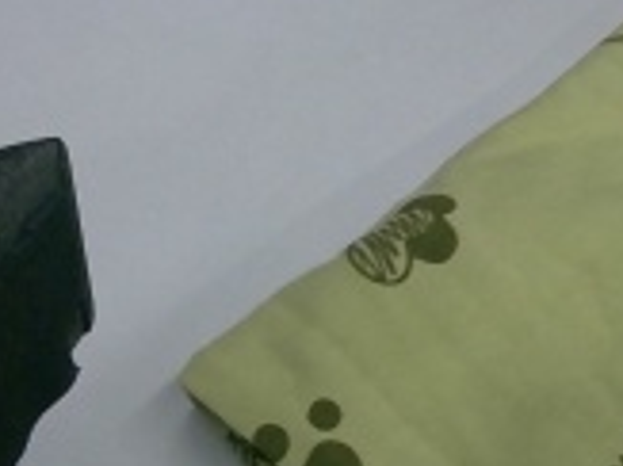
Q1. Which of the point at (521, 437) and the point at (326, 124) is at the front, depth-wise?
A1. The point at (521, 437)

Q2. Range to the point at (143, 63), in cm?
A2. Approx. 26.4 centimetres

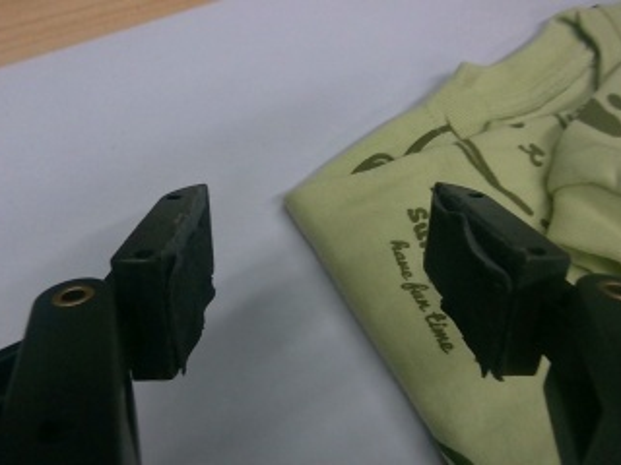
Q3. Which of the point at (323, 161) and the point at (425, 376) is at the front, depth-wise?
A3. The point at (425, 376)

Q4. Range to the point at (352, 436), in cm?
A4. Approx. 11.5 centimetres

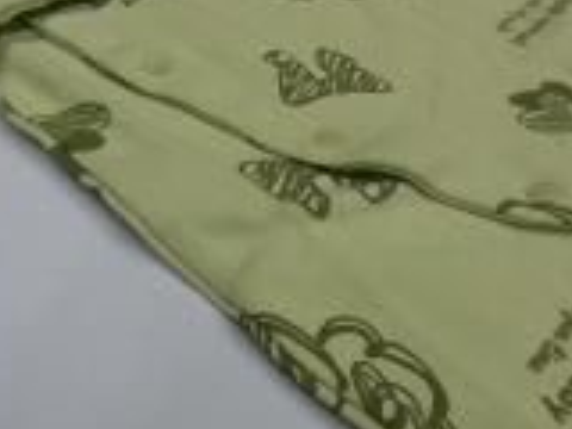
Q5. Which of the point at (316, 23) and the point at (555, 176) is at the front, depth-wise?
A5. The point at (555, 176)

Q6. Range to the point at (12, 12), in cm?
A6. Approx. 25.1 centimetres

